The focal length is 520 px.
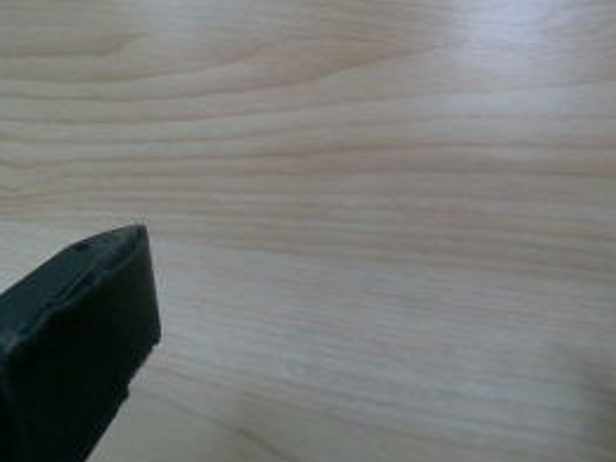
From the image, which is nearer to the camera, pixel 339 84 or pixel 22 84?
pixel 339 84

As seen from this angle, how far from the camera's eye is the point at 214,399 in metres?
0.116

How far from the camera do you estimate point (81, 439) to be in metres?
0.072

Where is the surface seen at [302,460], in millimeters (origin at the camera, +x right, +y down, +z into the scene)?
(-1, 46, 106)

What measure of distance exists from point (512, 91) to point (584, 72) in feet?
0.079

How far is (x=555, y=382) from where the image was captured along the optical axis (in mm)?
104

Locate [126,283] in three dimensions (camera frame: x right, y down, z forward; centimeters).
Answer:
(-2.7, 0.8, 8.1)

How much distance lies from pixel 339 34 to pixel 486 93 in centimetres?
5.8

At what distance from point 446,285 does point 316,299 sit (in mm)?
31

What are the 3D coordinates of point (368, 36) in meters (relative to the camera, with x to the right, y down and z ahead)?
(0.021, -0.068, 0.176)

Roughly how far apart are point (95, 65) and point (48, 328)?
152 mm

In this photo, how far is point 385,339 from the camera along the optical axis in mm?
116

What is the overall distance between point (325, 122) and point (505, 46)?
0.066m

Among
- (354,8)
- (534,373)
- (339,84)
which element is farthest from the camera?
(354,8)

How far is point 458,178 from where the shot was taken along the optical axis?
0.137m

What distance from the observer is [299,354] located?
118 millimetres

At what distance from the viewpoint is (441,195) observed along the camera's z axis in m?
0.135

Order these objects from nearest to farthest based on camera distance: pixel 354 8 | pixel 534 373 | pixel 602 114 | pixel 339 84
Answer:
pixel 534 373, pixel 602 114, pixel 339 84, pixel 354 8

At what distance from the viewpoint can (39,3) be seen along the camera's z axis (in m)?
0.221

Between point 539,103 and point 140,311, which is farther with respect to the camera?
point 539,103

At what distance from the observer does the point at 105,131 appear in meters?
0.171
